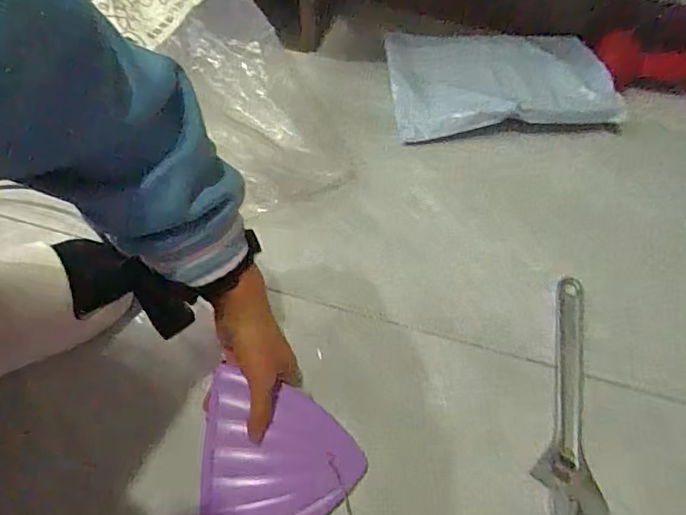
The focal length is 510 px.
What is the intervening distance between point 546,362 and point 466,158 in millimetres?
259

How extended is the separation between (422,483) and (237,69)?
0.485 metres

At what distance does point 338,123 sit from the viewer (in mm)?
635

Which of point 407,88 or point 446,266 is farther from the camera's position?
point 407,88

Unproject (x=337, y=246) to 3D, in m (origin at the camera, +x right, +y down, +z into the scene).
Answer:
(-0.006, -0.013, 0.569)

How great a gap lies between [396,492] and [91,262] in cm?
36.6

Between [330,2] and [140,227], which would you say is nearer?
[140,227]

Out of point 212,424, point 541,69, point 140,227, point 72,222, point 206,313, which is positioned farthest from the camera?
point 541,69

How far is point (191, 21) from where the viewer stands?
2.040ft

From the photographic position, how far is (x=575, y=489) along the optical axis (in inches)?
17.78

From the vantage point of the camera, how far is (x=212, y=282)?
0.375 m

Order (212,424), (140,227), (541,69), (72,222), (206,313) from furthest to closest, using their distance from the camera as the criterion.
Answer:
(541,69) → (72,222) → (206,313) → (212,424) → (140,227)

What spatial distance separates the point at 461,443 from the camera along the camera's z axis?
0.481m

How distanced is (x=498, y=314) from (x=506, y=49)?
373mm

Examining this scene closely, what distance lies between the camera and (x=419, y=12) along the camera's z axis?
727 millimetres

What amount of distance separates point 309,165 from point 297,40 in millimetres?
222

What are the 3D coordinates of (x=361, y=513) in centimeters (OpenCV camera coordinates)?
(1.7, 23.2, 46.4)

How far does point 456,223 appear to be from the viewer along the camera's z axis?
1.915 feet

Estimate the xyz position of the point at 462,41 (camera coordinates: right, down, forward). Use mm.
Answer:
(161, -291, 691)

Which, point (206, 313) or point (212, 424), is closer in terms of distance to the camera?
point (212, 424)

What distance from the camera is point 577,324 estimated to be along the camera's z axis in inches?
21.04

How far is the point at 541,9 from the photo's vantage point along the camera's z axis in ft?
2.299

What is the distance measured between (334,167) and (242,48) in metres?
0.170
